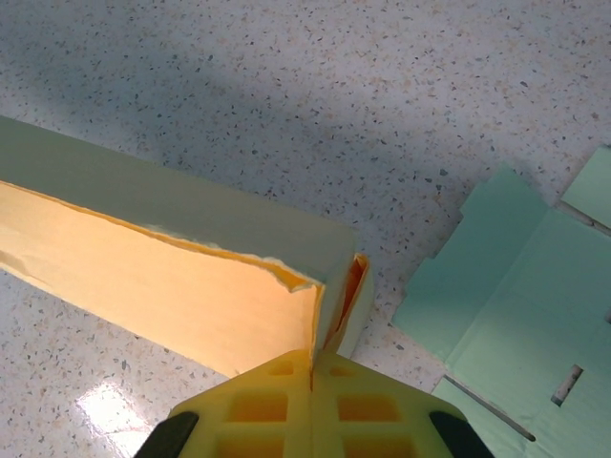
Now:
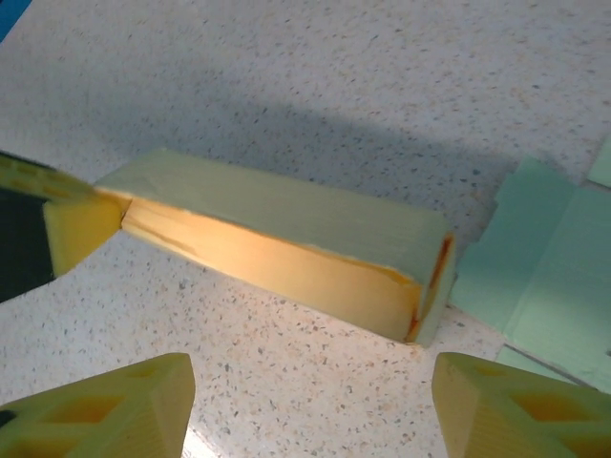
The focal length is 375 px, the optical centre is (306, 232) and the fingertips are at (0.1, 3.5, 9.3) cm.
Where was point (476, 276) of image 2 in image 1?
[426, 295]
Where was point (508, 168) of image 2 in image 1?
[479, 174]
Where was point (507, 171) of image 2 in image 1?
[478, 177]
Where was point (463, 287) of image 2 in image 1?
[409, 307]
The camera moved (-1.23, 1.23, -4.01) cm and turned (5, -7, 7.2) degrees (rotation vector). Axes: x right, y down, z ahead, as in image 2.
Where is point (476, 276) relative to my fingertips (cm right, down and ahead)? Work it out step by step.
Match in image 1: (426, 295)
Lens distortion: small
Without the rotation = (426, 295) rotated by (-5, 7, -7.2) degrees = (491, 314)
Disparity in y = 314 − 276 = 38 px
Pixels from centre = 314 − 232 = 82 px
Depth = (focal length × move down − pixels from centre × move ahead) / disparity = (375 × 1.23 − 82 × (-4.01)) / 38 = (461.25 − (-328.82)) / 38 = 790.07 / 38 = 20.8 cm
Right of the camera = (x − centre x) × depth / focal length = (476 − 306) × 20.8 / 375 = 9.4 cm
Down from the camera = (y − centre y) × depth / focal length = (276 − 232) × 20.8 / 375 = 2.4 cm
From the fingertips = (right, down, depth) − fingertips = (9.4, 2.4, 20.8) − (0.1, 3.5, 9.3) = (9.3, -1.1, 11.5) cm
Between the fingers? no
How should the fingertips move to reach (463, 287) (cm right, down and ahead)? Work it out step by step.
Match in image 1: (409, 307)
Lens distortion: small
Without the rotation = (409, 307) rotated by (-5, 7, -7.2) degrees = (474, 328)
Disparity in y = 328 − 287 = 41 px
Pixels from centre = 328 − 232 = 96 px
Depth = (focal length × move down − pixels from centre × move ahead) / disparity = (375 × 1.23 − 96 × (-4.01)) / 41 = (461.25 − (-384.96)) / 41 = 846.21 / 41 = 20.6 cm
Right of the camera = (x − centre x) × depth / focal length = (463 − 306) × 20.6 / 375 = 8.6 cm
Down from the camera = (y − centre y) × depth / focal length = (287 − 232) × 20.6 / 375 = 3.0 cm
From the fingertips = (right, down, depth) − fingertips = (8.6, 3.0, 20.6) − (0.1, 3.5, 9.3) = (8.5, -0.5, 11.3) cm
Between the fingers? no
